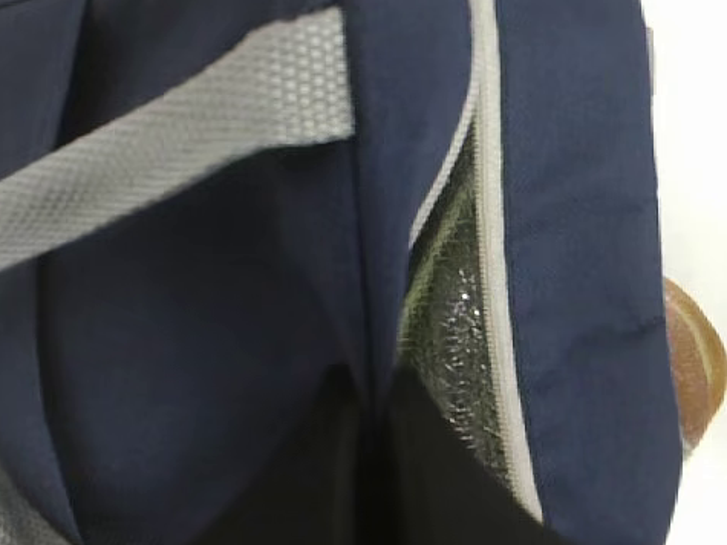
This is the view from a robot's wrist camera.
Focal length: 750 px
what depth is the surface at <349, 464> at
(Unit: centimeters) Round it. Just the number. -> 9
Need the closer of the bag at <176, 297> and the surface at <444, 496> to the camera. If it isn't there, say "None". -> surface at <444, 496>
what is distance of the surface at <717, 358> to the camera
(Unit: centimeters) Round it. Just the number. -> 35
